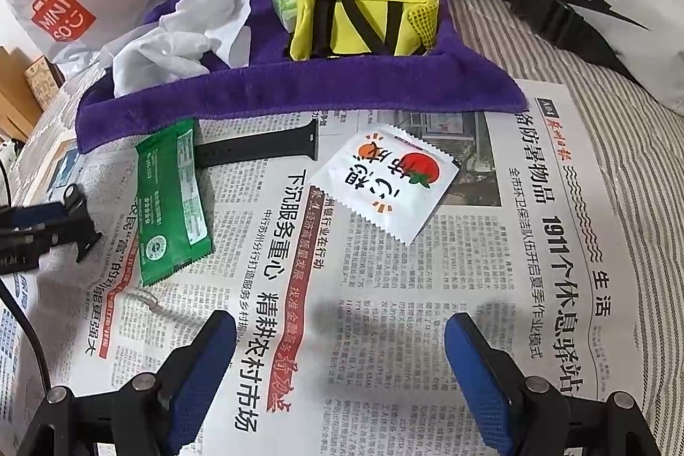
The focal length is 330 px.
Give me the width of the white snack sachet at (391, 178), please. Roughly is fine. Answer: 64 millimeters
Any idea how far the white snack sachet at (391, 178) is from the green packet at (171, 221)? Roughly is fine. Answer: 140 millimeters
